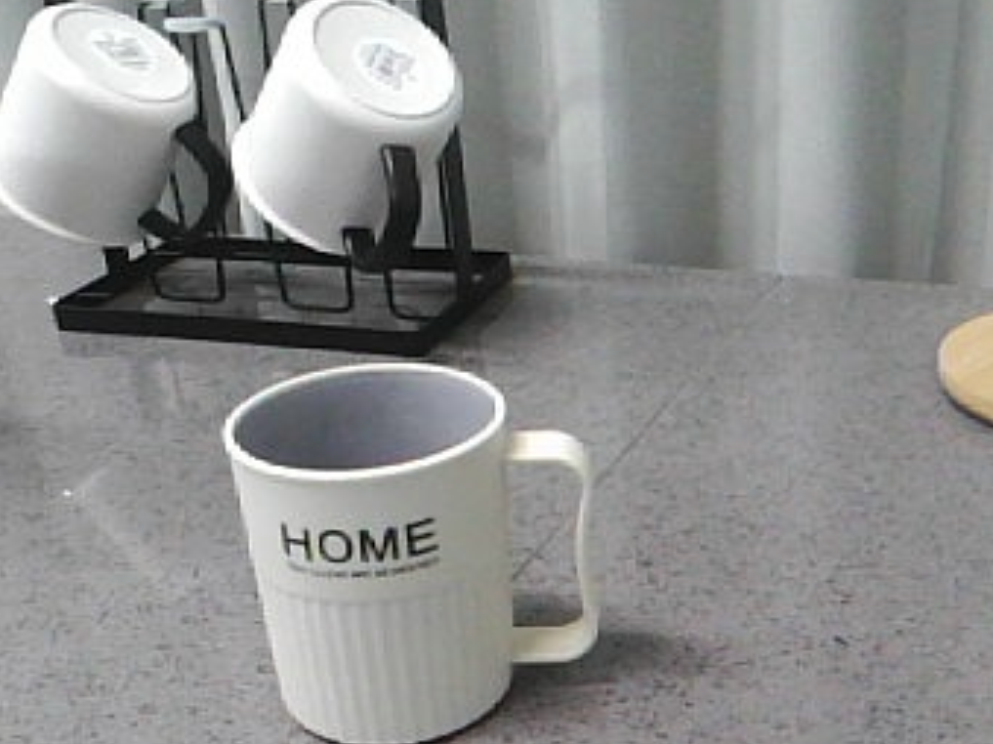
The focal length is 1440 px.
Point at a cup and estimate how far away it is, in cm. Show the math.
Location: (355, 434)
Endpoints: (387, 365), (468, 725)
Size in the image = √((468 - 387)² + (725 - 365)²) = 369 px
Physical size ≈ 11.4 cm
Distance from the camera = focal length × physical size / size in the image = 1440 × 11.4 / 369 = 44.5 cm
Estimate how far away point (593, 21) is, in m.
0.784
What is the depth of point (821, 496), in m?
0.570
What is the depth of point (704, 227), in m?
0.858
